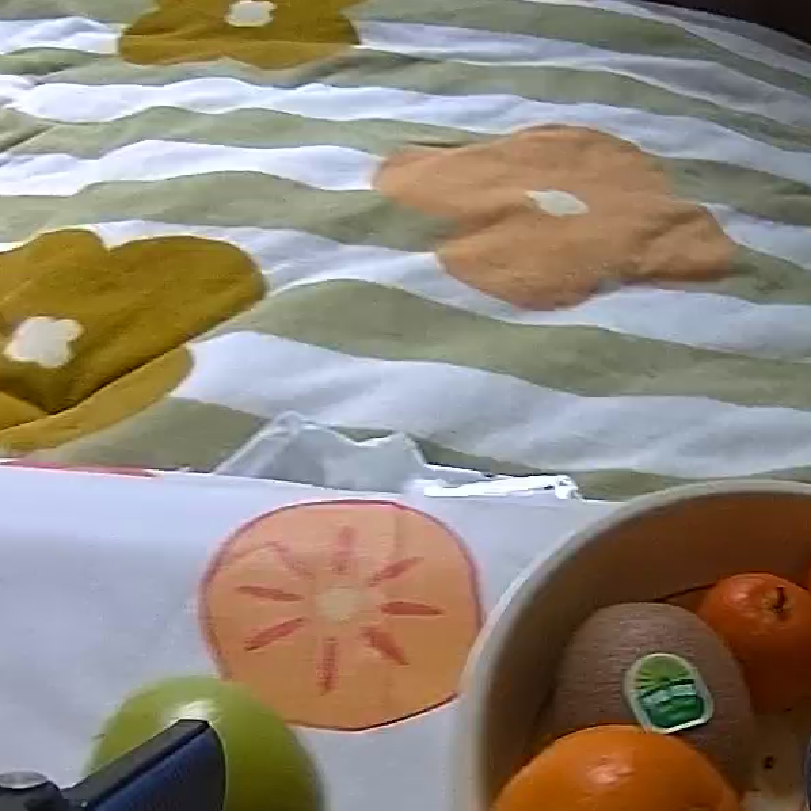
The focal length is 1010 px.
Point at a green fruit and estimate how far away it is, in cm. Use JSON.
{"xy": [263, 784], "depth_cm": 20.4}
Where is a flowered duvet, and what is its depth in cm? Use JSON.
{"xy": [535, 242], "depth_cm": 75.8}
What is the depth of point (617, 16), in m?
1.06
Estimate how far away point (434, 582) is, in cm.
30.1
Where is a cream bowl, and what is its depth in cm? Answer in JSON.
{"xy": [521, 621], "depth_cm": 25.4}
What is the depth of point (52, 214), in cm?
71.7
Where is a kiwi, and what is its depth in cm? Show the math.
Position in the image: (650, 689)
Edges: (563, 653), (752, 712)
Apparent size = √((752 − 563)² + (712 − 653)²) = 198 px
Real size ≈ 4.9 cm
Depth = focal length × real size / apparent size = 1010 × 4.9 / 198 = 25.0 cm
